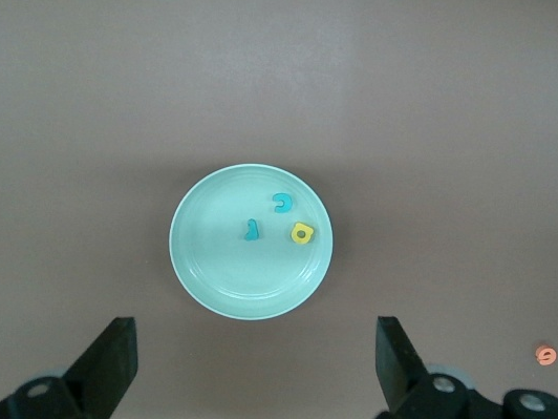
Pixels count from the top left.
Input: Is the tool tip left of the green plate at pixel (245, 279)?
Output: No
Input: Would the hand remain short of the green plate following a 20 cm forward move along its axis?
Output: Yes
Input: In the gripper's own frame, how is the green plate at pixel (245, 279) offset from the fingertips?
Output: Left: 3.8 cm, down: 10.6 cm, forward: 34.5 cm
